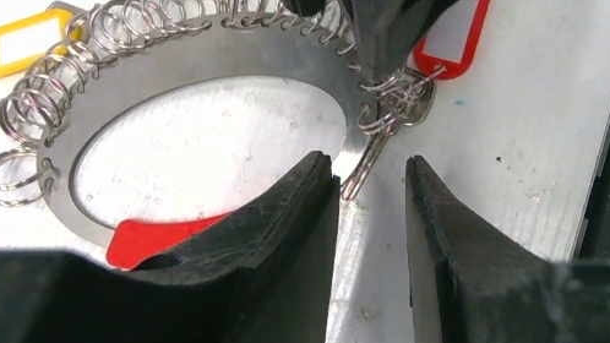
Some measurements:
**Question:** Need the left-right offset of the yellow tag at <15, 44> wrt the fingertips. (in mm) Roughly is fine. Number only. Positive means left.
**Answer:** +150

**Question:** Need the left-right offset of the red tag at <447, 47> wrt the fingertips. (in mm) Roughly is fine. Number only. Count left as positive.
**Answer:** -27

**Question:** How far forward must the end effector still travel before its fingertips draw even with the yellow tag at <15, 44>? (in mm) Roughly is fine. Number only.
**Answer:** 74

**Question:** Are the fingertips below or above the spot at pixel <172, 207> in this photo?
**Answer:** above

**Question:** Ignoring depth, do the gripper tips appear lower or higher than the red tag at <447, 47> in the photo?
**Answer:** lower

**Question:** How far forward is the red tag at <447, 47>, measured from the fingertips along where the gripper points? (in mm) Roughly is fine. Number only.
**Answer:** 59

